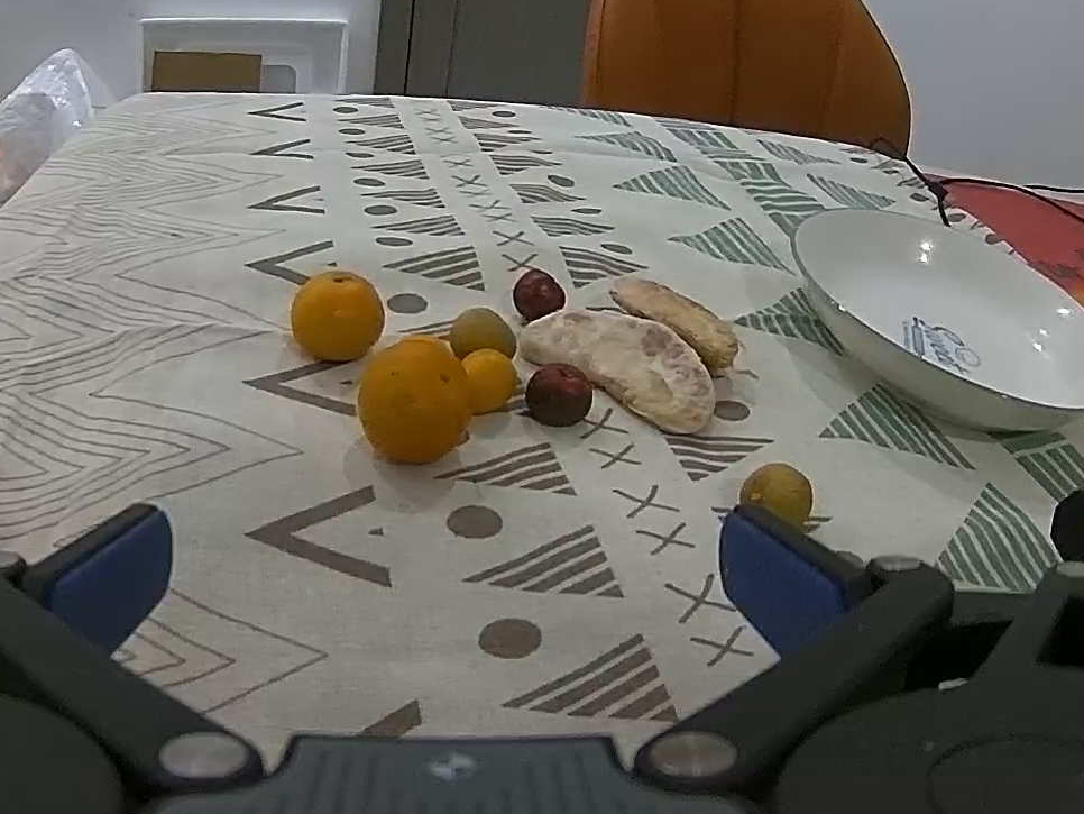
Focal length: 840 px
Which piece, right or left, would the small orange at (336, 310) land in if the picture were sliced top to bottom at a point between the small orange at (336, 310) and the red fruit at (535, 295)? left
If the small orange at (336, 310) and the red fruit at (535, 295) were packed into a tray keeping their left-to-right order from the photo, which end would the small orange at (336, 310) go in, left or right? left
